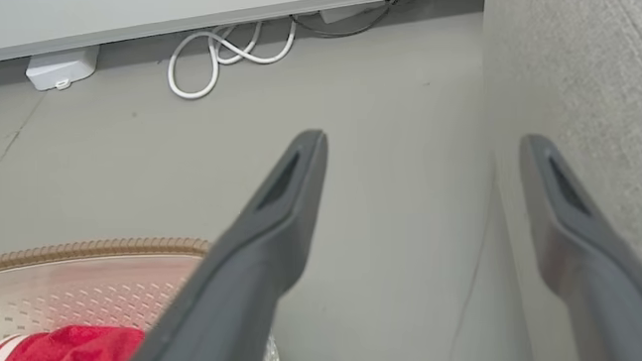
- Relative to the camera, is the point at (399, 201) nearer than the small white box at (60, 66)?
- Yes
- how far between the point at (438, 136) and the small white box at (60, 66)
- 600mm
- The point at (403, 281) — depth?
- 486mm
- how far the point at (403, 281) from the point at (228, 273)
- 429mm
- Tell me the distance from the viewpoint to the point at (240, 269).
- 77mm
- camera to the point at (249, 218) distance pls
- 87mm
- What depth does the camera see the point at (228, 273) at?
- 77mm
